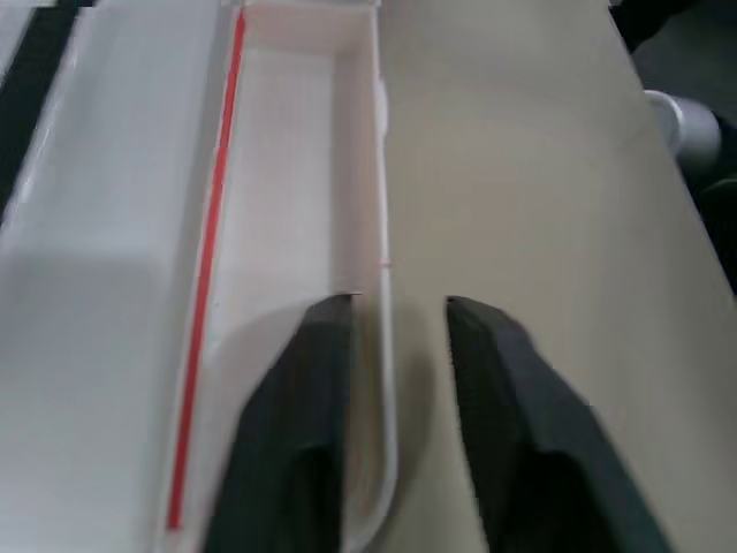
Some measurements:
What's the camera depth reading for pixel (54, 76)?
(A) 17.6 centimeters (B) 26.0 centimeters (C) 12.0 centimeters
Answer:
C
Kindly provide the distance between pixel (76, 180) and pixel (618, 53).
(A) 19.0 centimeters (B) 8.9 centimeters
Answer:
A
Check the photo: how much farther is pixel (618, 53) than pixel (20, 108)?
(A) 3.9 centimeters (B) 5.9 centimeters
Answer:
B
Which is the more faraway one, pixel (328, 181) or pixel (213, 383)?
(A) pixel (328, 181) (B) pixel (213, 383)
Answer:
A
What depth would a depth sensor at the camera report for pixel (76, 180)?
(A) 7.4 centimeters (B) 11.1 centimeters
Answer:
B
